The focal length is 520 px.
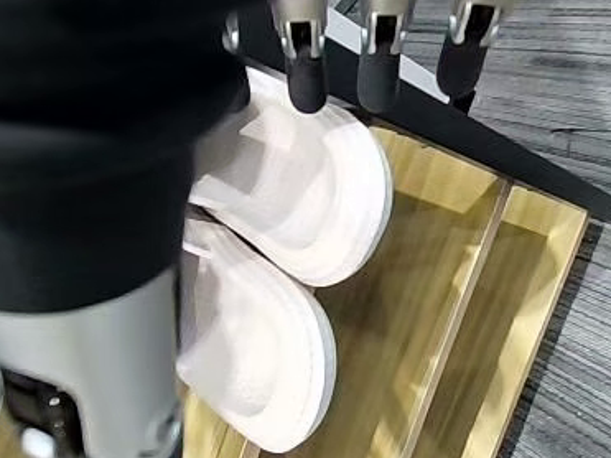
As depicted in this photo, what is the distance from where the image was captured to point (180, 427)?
8.2 centimetres

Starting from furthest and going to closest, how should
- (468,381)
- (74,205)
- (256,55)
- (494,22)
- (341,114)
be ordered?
1. (468,381)
2. (341,114)
3. (256,55)
4. (494,22)
5. (74,205)

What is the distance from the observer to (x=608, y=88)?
2.137 feet

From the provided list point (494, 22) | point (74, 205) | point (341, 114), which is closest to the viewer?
point (74, 205)

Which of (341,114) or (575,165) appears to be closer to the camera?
(341,114)

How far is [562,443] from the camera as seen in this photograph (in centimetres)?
63.3

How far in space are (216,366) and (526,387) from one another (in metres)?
0.51

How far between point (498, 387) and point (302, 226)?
1.357ft

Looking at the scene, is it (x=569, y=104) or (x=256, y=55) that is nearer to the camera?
(x=256, y=55)

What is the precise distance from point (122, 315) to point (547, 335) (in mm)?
692

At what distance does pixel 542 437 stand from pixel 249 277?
1.715ft

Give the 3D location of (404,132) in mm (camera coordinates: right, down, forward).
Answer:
(56, -55, 296)

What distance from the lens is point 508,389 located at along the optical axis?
59.0 centimetres

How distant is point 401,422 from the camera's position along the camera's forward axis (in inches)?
18.10

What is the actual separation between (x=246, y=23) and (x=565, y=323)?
58.2cm

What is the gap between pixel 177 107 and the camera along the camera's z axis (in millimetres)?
53

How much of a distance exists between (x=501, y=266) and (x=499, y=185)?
19.1 centimetres

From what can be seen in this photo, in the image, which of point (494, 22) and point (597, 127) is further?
point (597, 127)

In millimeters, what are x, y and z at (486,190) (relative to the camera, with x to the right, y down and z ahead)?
(148, -32, 436)

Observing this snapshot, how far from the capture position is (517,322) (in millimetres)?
587

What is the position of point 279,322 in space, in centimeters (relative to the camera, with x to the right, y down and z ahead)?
(-1.4, 4.8, 26.9)

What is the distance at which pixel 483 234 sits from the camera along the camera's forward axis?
0.44 m

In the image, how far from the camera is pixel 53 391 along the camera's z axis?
2.38 inches
